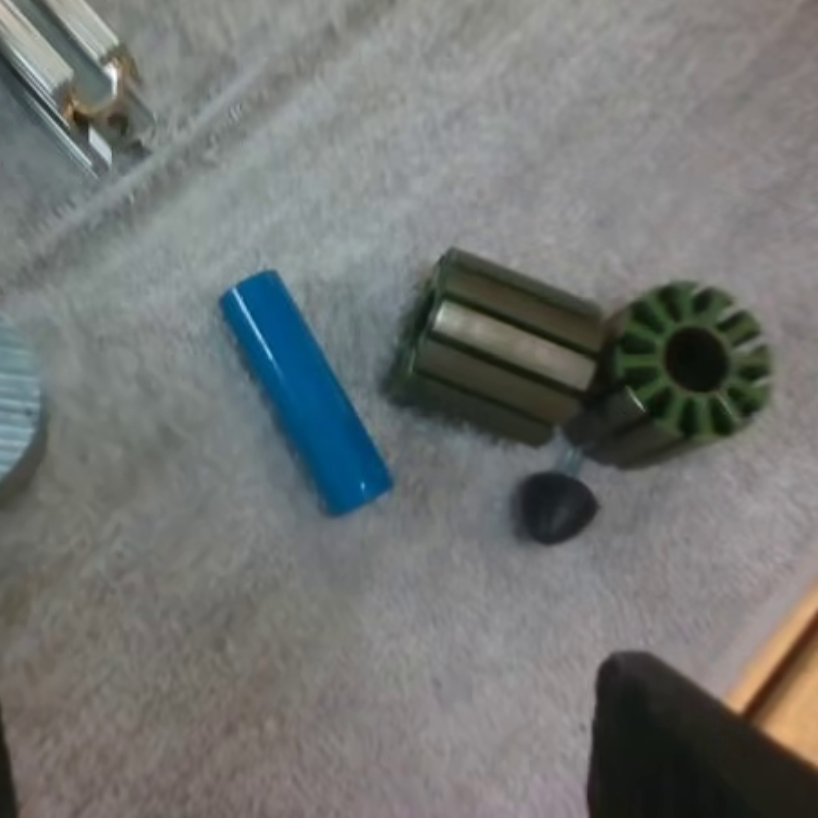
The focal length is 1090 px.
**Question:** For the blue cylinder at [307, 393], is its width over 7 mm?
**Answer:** Yes

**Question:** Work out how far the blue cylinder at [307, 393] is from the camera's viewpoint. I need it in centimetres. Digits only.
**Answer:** 27.7

